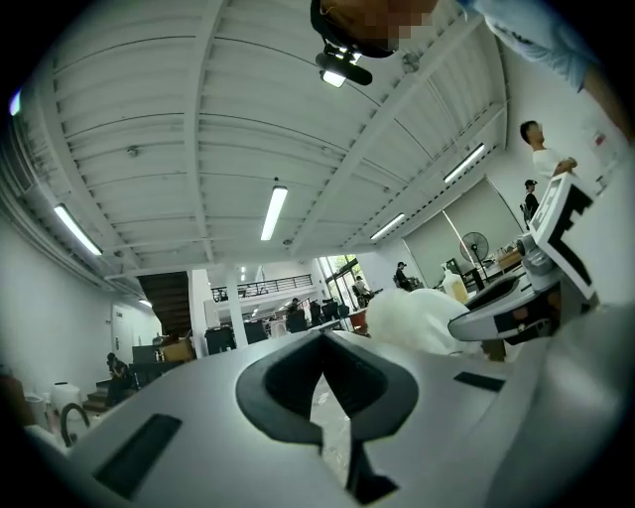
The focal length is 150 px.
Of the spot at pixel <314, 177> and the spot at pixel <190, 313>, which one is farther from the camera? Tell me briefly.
Looks like the spot at pixel <190, 313>.
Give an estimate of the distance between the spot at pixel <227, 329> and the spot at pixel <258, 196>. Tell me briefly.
Best guess: 2.77 metres.
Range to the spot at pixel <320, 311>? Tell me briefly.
4.32 metres, roughly.
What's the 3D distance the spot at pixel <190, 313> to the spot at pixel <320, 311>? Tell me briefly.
About 3.89 metres, straight-line.
